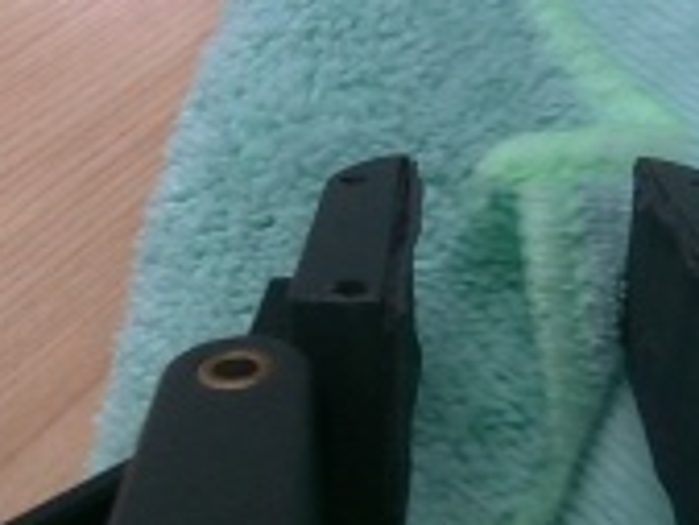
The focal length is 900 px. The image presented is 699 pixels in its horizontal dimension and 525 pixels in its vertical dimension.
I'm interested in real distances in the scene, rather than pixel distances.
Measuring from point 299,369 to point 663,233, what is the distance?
3.9cm

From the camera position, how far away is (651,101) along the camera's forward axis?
0.414ft

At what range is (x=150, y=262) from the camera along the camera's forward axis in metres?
0.134

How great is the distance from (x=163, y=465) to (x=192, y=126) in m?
0.090

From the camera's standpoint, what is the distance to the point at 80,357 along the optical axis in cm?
13.7

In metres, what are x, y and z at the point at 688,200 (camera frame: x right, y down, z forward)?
(0.035, -0.006, 0.088)

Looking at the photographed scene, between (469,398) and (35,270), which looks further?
(35,270)

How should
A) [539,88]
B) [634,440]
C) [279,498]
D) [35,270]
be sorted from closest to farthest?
[279,498] → [634,440] → [539,88] → [35,270]

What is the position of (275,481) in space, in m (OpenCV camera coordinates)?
(-0.005, 0.015, 0.063)

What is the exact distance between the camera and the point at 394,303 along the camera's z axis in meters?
0.079

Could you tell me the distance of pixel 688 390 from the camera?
80 millimetres

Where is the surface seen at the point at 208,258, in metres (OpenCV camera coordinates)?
(-0.019, -0.001, 0.127)

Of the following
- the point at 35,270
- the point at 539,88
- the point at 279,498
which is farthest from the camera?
the point at 35,270

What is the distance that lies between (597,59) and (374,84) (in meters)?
0.034

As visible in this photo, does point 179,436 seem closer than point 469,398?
Yes

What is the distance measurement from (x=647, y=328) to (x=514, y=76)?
0.160 feet

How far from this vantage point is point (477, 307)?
10.7 cm

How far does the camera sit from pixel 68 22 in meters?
0.173

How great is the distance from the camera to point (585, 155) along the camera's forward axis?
0.113m

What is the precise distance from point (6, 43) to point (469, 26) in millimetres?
90

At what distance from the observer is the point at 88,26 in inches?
6.74

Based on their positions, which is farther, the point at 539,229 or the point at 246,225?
the point at 246,225

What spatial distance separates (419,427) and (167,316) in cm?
4.2
